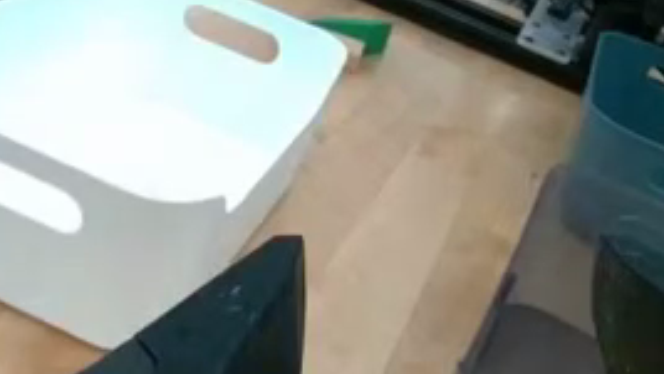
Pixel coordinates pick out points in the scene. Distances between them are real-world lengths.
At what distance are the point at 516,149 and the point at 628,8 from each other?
13.2cm

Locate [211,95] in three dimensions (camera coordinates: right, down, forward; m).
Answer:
(-0.068, -0.053, 0.464)

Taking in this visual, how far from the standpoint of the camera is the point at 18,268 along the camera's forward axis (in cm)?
31.2

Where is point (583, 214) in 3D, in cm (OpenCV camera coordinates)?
(12.7, 1.3, 40.1)

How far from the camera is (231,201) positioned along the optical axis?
311 mm

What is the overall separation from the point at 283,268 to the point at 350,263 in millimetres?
323

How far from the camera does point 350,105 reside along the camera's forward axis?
0.564 metres

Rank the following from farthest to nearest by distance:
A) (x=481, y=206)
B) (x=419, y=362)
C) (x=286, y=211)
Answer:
(x=481, y=206), (x=286, y=211), (x=419, y=362)

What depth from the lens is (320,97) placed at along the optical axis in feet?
1.337

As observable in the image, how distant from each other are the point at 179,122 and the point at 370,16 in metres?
0.306

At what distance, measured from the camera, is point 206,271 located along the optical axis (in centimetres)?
32.8

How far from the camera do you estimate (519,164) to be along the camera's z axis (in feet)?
1.841

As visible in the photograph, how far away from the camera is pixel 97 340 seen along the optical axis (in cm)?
32.0

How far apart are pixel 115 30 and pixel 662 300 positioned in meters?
0.399

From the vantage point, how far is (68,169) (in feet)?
0.911

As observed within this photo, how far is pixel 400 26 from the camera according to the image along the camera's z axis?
0.723m

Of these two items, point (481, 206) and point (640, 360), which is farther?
point (481, 206)

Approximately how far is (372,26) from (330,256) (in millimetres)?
286

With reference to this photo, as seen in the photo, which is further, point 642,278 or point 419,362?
point 419,362

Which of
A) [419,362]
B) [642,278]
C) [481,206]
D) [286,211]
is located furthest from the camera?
[481,206]

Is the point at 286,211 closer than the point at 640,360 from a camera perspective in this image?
No

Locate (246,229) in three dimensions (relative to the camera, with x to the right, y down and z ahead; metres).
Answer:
(-0.038, 0.018, 0.366)

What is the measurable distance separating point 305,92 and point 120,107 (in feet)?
0.364
